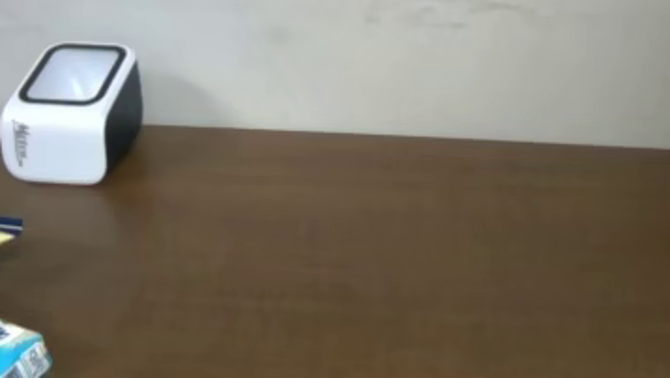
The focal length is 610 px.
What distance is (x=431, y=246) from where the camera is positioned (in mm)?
448

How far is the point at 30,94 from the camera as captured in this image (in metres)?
0.522

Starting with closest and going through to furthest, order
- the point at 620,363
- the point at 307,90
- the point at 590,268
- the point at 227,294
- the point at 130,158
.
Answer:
the point at 620,363 < the point at 227,294 < the point at 590,268 < the point at 130,158 < the point at 307,90

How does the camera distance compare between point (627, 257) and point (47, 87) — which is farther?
point (47, 87)

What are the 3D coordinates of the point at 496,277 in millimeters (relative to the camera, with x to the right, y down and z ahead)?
(111, 61, 413)

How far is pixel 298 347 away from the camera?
1.148 ft

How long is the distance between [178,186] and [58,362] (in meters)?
0.212

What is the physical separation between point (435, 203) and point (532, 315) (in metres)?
0.150

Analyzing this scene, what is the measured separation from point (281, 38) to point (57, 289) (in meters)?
0.324

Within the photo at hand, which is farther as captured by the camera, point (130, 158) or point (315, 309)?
point (130, 158)

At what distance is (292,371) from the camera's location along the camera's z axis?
0.333 meters

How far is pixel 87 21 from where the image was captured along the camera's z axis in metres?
0.607

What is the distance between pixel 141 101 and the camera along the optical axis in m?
0.600

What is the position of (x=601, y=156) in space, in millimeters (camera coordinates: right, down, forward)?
(265, -32, 598)

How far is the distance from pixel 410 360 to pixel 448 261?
0.350 ft

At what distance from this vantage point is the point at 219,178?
53.6 cm

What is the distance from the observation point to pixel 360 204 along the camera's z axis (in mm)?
500

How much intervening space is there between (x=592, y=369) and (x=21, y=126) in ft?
1.504

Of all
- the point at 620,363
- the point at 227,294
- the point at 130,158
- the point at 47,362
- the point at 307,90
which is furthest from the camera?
the point at 307,90

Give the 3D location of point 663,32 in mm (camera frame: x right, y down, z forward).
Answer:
(314, -149, 574)

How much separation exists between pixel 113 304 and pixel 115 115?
0.205 m

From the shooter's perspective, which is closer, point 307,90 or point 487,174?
point 487,174

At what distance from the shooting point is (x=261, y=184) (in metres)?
0.527
